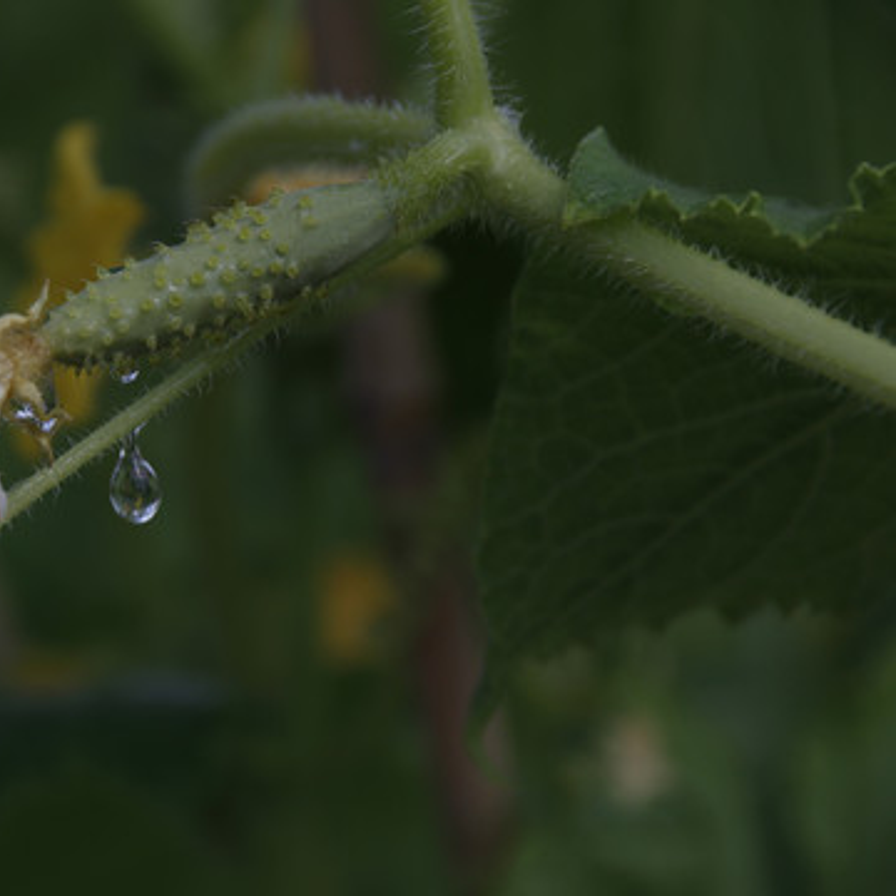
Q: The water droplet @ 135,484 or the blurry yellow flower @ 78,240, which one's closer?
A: The water droplet.
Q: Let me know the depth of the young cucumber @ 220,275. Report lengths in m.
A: 0.216 metres.
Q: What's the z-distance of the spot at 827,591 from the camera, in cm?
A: 27.3 centimetres.
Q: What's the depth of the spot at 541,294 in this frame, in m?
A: 0.237 metres.
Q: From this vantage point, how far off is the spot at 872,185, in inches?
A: 8.7 inches.
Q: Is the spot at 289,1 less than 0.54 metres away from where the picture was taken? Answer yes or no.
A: Yes.
